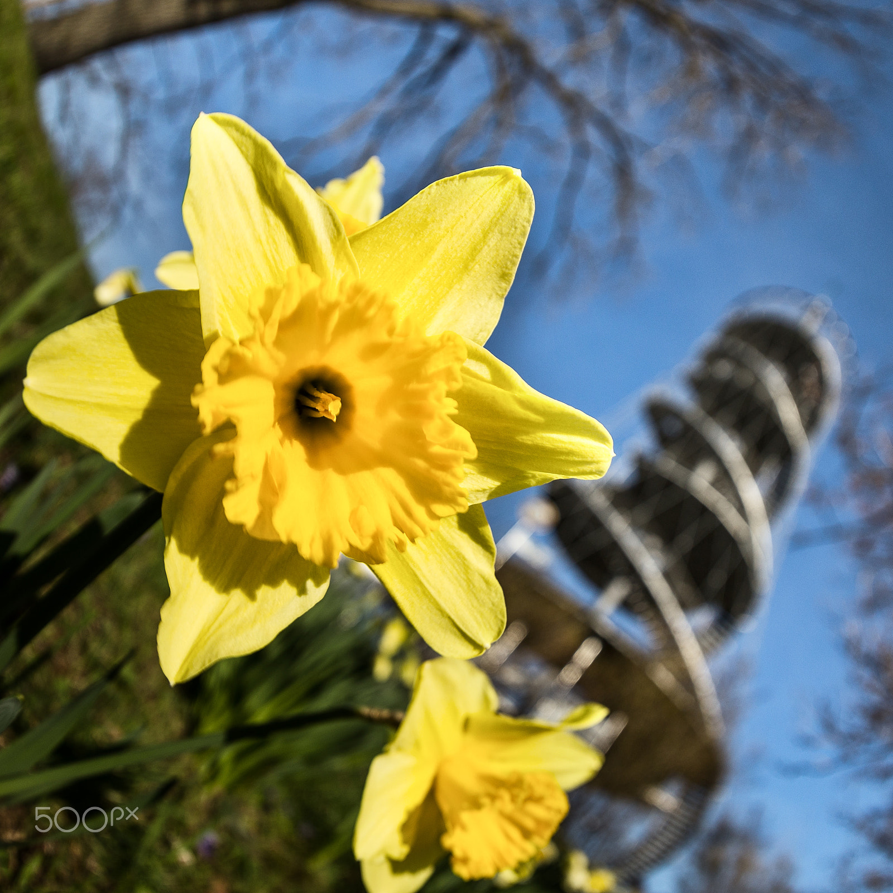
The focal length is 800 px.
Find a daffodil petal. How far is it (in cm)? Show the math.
Location: (222, 572)
Endpoints: (201, 438), (235, 654)
Size in pixels = √((235 − 201)² + (654 − 438)²) = 219 px
Actual size ≈ 3.6 cm
Distance = focal length × actual size ÷ size in pixels = 800 × 3.6 ÷ 219 = 13.2 cm
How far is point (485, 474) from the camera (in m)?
0.145
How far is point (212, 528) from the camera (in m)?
0.134
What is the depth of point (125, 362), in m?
0.127
